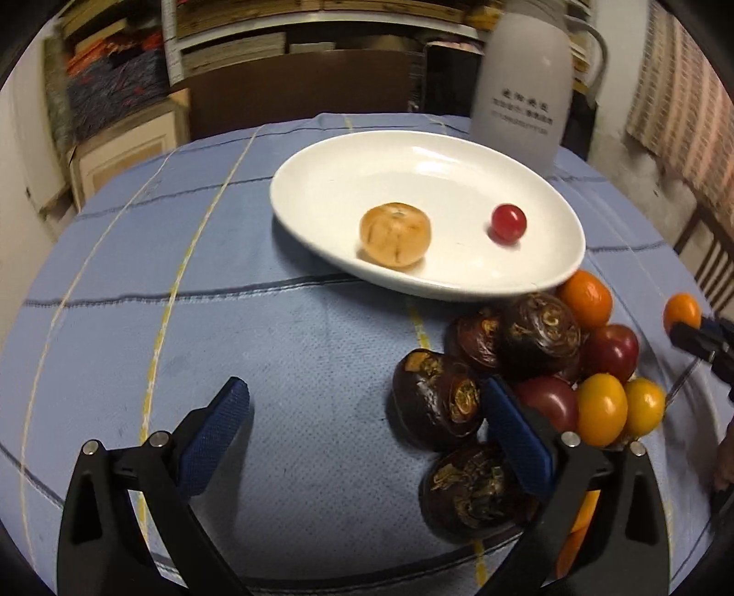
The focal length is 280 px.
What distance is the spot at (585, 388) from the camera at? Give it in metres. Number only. 0.102
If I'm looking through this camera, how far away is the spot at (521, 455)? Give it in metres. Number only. 0.069
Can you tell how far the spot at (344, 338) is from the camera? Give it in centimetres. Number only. 14.8
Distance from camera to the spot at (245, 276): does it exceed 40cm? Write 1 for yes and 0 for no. 0
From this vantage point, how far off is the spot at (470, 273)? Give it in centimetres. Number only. 17.2
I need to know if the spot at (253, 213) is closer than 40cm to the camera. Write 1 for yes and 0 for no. 1
